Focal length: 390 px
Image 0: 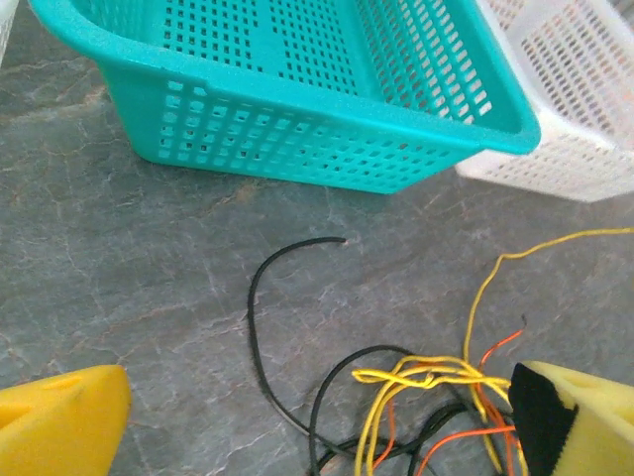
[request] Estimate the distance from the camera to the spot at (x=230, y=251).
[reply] 23 centimeters
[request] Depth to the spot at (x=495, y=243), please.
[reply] 34 centimeters
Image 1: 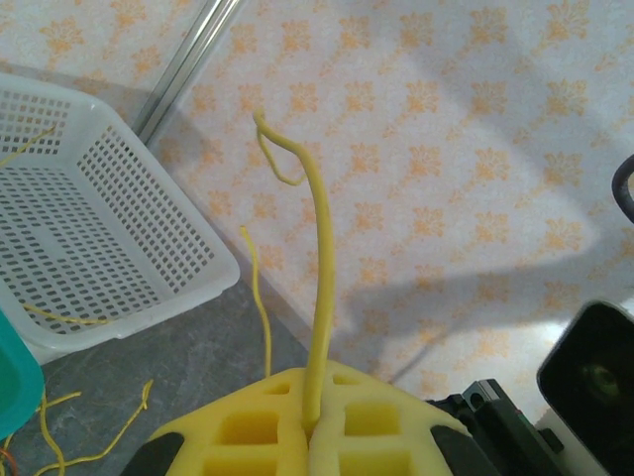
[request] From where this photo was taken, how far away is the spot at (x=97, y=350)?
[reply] 41 centimeters
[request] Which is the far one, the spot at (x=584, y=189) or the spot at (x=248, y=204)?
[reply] the spot at (x=248, y=204)
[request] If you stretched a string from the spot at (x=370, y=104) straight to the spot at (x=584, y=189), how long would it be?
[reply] 33 centimeters
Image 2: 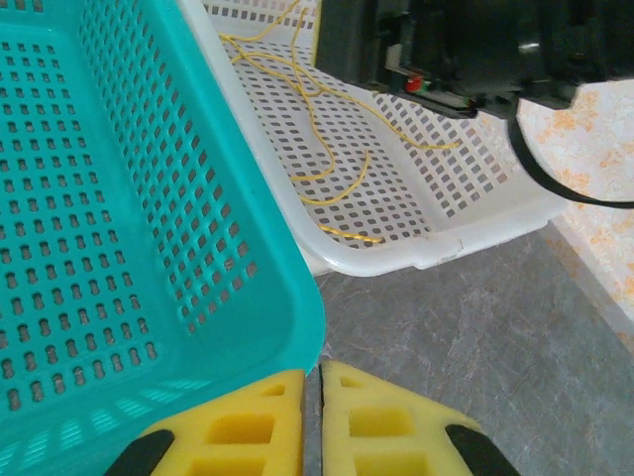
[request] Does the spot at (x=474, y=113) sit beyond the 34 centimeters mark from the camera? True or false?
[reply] false
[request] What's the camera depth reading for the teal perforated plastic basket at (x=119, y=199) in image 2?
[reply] 25 centimeters
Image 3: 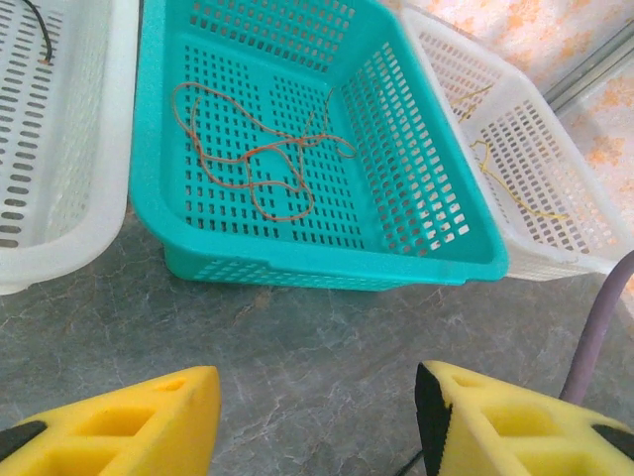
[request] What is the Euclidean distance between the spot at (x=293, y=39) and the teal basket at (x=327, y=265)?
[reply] 34 centimeters
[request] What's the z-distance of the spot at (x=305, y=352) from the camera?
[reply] 29 centimeters
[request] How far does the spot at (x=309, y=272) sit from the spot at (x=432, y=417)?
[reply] 12 centimeters
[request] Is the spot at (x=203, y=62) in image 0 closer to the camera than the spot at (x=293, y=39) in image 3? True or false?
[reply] true
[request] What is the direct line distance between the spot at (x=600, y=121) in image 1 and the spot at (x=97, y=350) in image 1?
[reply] 67 centimeters
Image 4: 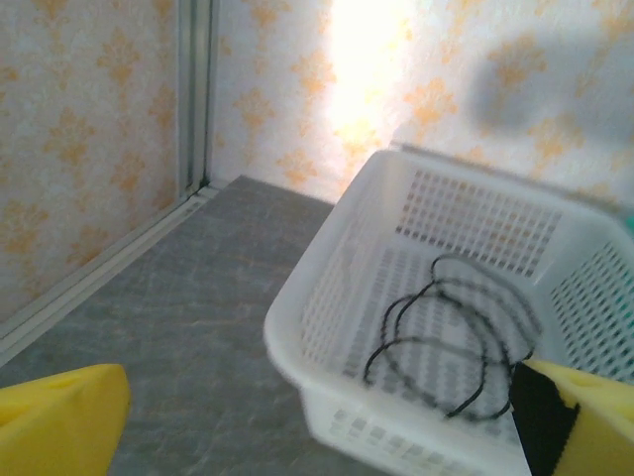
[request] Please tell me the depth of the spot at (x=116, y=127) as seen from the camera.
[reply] 41 centimeters
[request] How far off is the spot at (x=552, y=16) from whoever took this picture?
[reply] 38 centimeters
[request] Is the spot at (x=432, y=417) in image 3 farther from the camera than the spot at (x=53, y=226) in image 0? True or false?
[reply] false
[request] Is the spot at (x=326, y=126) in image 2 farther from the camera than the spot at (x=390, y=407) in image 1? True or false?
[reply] true
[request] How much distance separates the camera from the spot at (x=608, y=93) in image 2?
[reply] 44 centimeters
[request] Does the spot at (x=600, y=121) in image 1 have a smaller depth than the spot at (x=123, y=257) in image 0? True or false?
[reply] false
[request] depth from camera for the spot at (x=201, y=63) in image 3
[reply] 39 centimeters
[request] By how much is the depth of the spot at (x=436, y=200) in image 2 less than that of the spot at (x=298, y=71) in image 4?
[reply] 9 centimeters
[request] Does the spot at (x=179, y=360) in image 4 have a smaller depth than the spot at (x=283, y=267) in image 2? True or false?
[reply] false
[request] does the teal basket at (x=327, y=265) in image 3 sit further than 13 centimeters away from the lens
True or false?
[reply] true
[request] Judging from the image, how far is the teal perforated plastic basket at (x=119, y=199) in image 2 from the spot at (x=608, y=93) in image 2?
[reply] 52 centimeters
